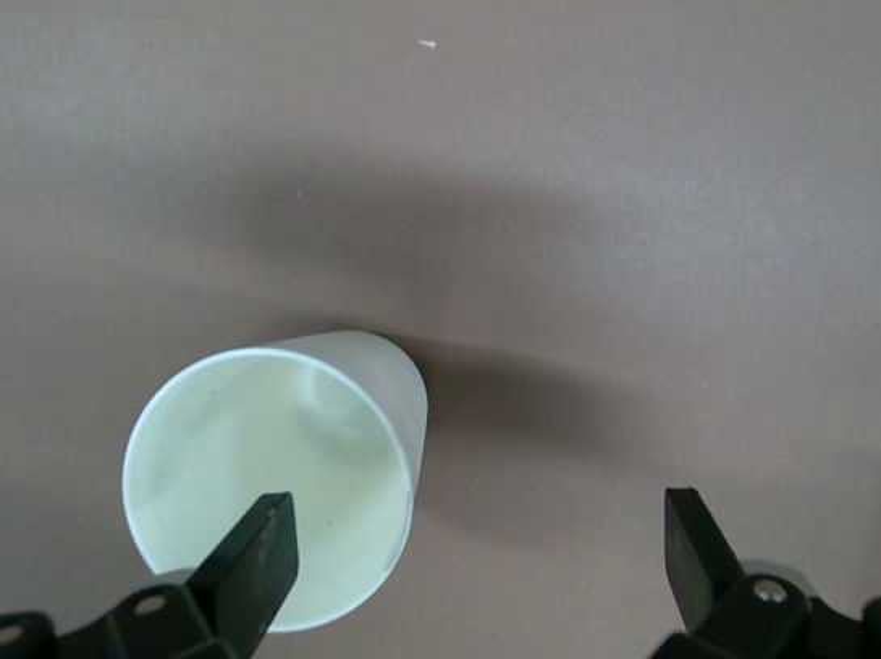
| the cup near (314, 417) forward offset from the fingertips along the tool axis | 7cm |
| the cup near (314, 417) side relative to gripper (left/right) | Left |
